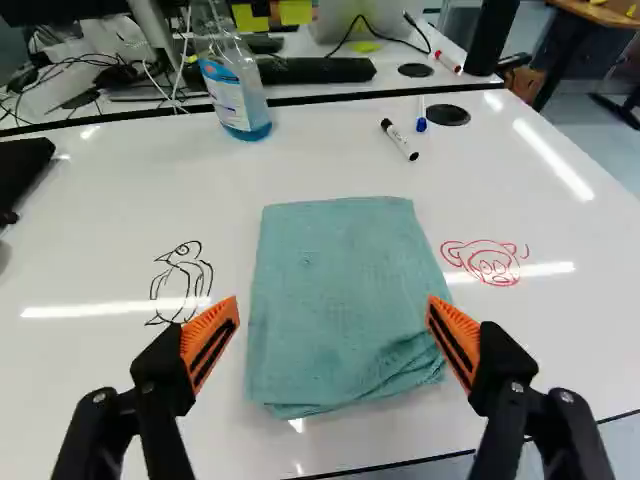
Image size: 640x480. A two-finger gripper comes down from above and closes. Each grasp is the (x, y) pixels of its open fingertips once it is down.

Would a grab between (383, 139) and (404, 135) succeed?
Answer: Yes

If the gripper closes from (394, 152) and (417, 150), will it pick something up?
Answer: Yes

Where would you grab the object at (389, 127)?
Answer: [[385, 144], [410, 139]]

